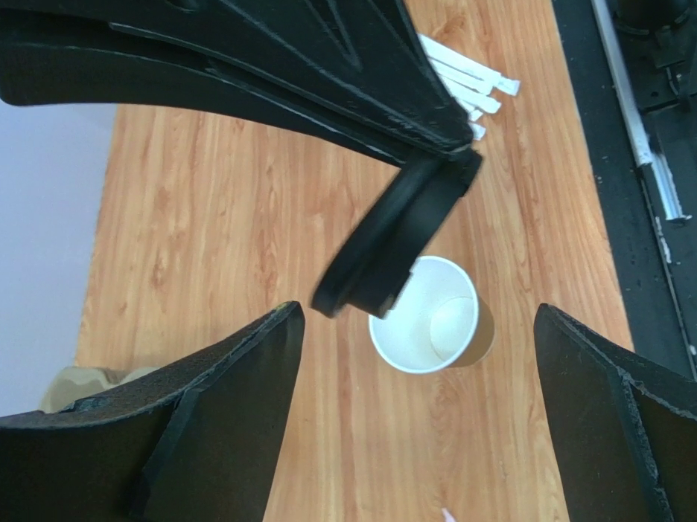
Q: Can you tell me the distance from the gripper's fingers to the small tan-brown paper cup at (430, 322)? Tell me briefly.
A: 30.2 centimeters from the fingertips.
